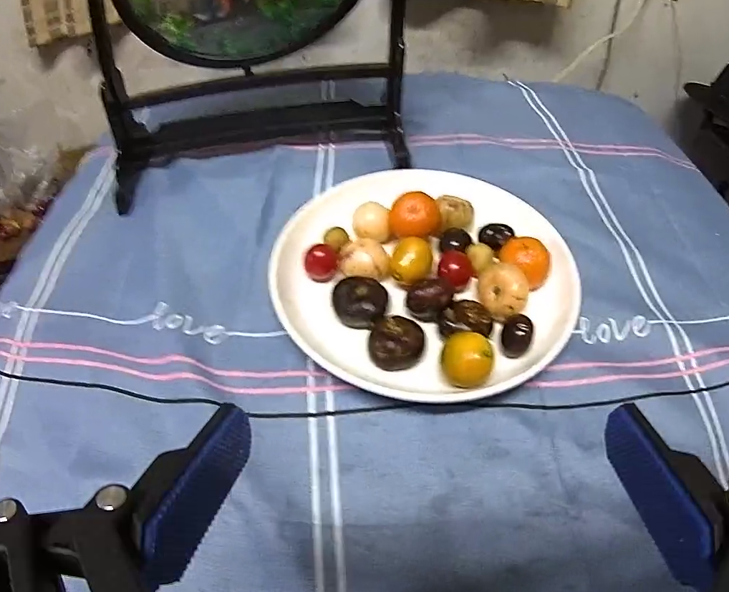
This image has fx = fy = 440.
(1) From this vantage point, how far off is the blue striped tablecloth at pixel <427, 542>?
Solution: 9.7 in.
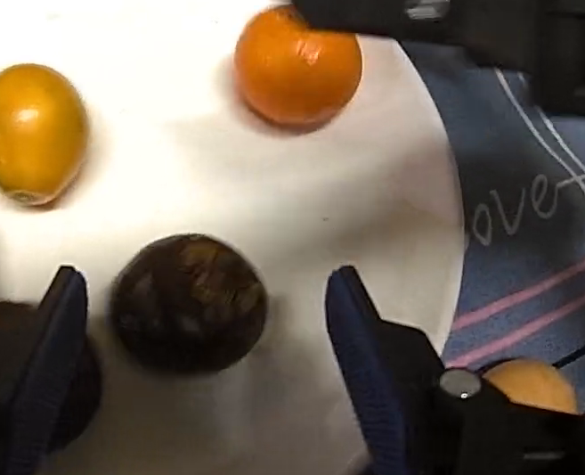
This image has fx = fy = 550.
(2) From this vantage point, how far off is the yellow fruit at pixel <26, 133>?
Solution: 5.4 in.
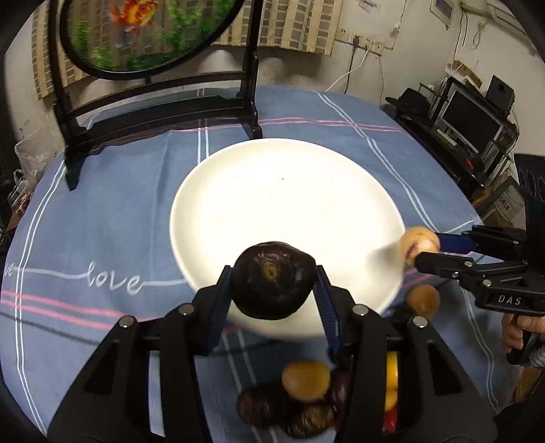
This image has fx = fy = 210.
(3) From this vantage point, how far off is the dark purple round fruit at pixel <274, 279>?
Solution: 4.1 in.
